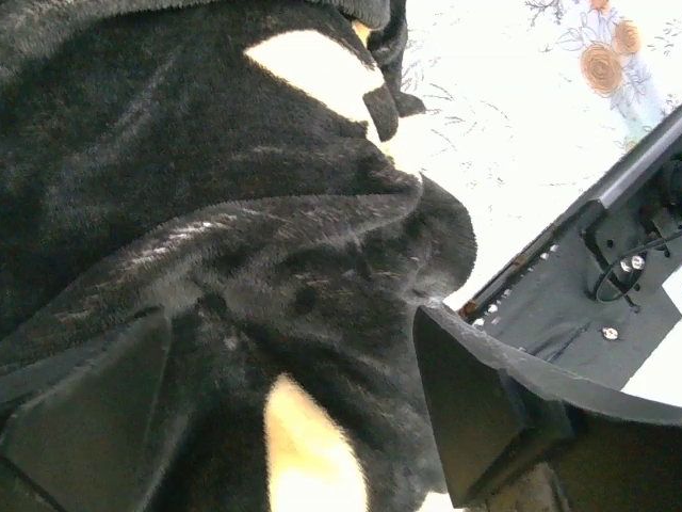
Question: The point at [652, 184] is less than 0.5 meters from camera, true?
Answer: yes

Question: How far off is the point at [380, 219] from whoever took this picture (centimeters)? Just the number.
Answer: 18.6

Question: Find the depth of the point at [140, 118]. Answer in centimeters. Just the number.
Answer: 15.4

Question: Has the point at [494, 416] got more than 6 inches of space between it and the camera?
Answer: no

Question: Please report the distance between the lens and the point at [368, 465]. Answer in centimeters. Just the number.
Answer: 17.3

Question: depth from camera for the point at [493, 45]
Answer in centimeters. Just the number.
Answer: 33.8

